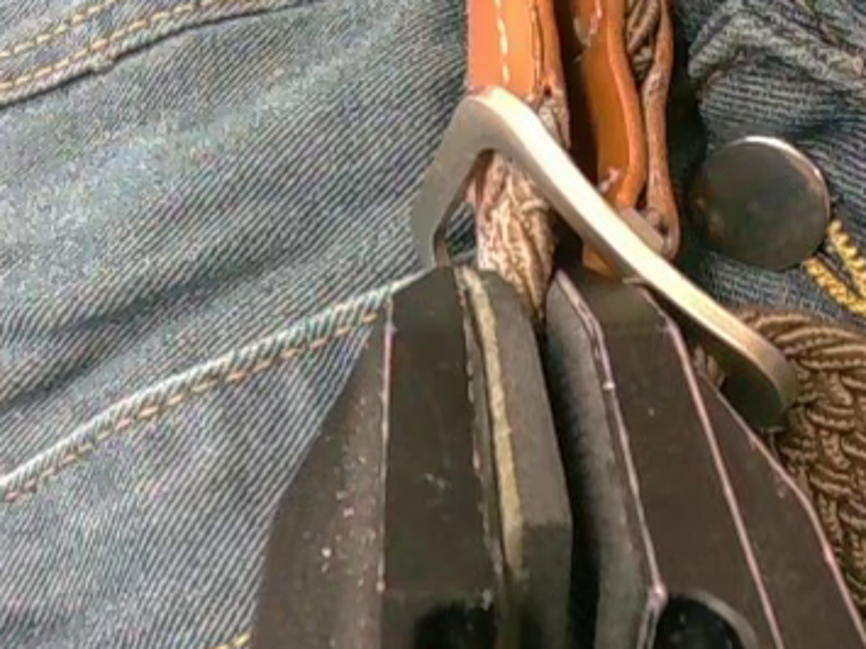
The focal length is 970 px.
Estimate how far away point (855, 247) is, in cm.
10.2
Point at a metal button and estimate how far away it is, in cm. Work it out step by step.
Pixel: (757, 198)
Edges: (694, 203), (828, 203)
Apparent size = 828 - 694 = 134 px
Actual size: about 1.4 cm
Depth = focal length * actual size / apparent size = 970 * 1.4 / 134 = 10.1 cm
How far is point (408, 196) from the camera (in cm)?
12.6
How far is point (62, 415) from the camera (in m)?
0.133
